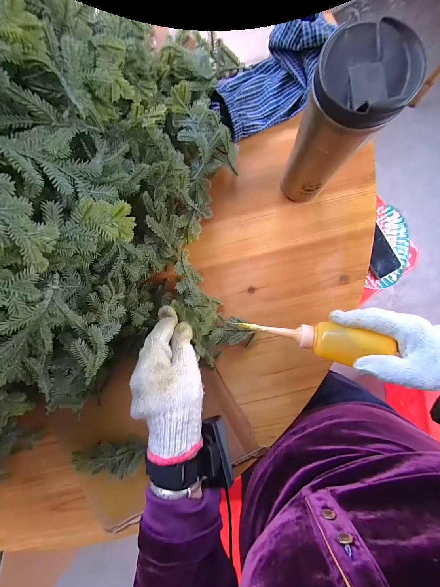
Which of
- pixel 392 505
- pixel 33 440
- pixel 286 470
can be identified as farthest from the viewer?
pixel 33 440

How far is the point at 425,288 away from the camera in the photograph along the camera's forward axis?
45.54 inches

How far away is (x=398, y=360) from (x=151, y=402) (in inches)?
10.33

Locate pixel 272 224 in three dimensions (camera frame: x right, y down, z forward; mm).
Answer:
(84, -110, 387)

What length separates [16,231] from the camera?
7.58 inches

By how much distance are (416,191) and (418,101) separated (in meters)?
0.411

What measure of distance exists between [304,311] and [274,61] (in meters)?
0.396

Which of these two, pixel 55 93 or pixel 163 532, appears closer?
pixel 55 93

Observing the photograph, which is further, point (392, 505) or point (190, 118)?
point (190, 118)

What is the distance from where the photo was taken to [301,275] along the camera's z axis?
37.8 centimetres

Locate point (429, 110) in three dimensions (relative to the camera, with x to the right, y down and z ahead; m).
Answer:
(1.016, -0.886, 1.176)

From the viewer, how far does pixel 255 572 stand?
0.698 ft

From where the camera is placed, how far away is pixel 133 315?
323 millimetres

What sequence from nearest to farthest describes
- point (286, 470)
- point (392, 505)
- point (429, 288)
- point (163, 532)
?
1. point (392, 505)
2. point (163, 532)
3. point (286, 470)
4. point (429, 288)

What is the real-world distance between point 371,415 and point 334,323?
180mm

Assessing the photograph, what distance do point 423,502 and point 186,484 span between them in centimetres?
20.4

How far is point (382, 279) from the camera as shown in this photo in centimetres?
66.4

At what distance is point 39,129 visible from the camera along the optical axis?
0.698 feet

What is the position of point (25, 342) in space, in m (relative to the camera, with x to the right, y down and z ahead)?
(-0.180, 0.045, 0.224)

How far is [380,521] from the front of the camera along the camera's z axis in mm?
194

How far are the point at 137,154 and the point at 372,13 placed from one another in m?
1.804

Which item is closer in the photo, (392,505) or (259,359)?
(392,505)

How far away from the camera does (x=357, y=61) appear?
200mm
